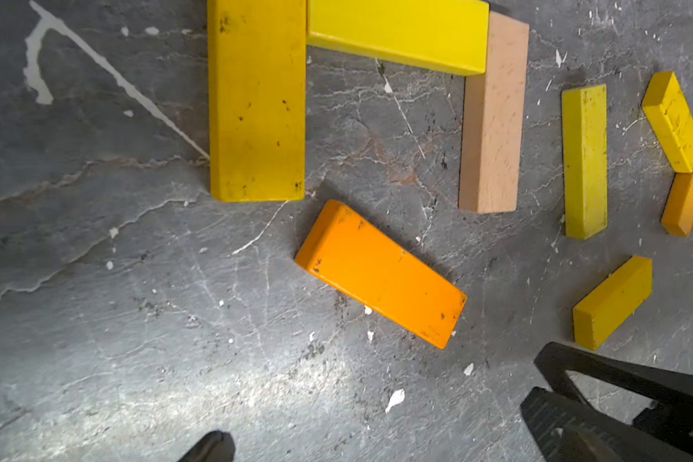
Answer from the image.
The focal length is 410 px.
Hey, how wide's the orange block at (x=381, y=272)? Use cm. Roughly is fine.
3 cm

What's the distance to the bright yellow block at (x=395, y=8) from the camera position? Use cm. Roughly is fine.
16 cm

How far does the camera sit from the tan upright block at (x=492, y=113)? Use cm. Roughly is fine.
20 cm

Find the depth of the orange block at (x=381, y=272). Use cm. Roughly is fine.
17 cm

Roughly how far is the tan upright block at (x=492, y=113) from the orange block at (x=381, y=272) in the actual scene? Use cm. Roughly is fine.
9 cm

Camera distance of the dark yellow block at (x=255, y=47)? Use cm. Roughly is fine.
13 cm

